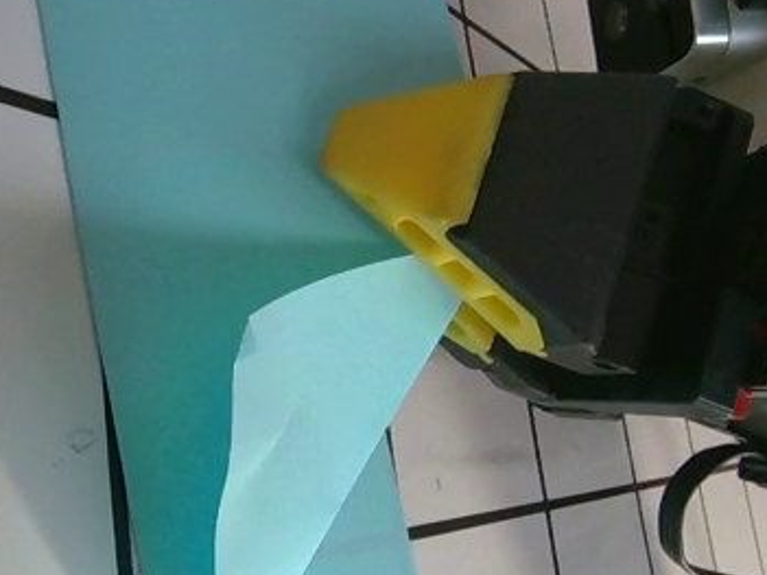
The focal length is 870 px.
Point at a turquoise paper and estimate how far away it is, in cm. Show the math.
Pixel: (226, 3)
Edge pixels: (95, 316), (416, 260)
Apparent size = √((416 - 95)² + (316 - 260)²) = 326 px
Physical size ≈ 7.0 cm
Distance from the camera = focal length × physical size / apparent size = 870 × 7.0 / 326 = 18.7 cm
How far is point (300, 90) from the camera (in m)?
0.202
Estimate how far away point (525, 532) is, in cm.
30.4
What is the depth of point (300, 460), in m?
0.178
